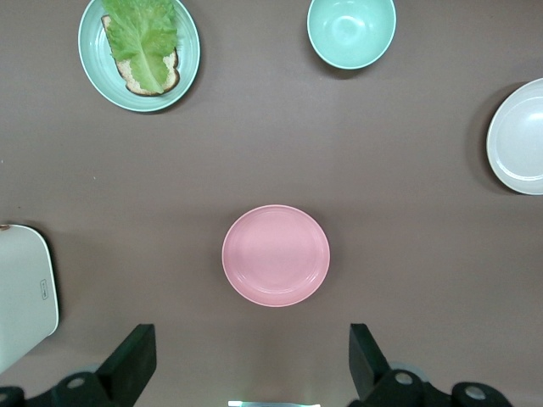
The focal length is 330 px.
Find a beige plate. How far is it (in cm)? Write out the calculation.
Location: (518, 136)
Edge pixels: (514, 91), (514, 191)
Apparent size = 191 - 91 = 100 px
Actual size: about 16.9 cm
Distance from the camera = focal length * actual size / apparent size = 330 * 16.9 / 100 = 55.8 cm
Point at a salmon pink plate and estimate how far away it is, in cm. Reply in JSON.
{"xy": [277, 254], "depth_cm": 62.4}
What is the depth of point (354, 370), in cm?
14.1
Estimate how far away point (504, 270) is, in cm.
62.4
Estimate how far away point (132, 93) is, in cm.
56.2
